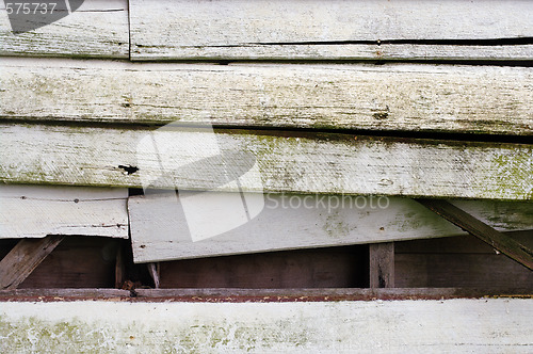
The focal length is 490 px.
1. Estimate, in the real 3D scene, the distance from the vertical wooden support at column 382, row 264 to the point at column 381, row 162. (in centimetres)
23.1
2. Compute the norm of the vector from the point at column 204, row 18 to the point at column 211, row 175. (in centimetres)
30.8
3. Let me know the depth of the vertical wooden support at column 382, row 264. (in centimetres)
104.0
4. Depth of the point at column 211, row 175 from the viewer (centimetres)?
96.5
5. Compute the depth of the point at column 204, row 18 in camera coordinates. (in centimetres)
96.1
